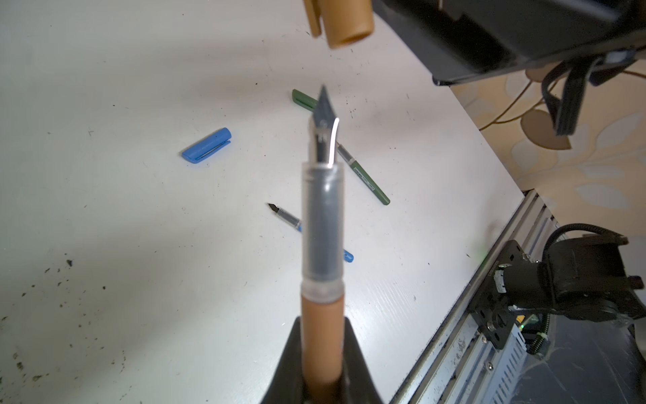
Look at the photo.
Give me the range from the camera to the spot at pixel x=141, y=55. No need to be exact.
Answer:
11in
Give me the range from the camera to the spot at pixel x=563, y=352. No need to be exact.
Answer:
15in
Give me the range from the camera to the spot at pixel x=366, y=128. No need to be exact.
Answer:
15in
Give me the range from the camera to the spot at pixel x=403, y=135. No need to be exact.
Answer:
16in
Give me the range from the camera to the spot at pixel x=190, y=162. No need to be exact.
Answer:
10in
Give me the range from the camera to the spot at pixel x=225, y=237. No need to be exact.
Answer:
9in
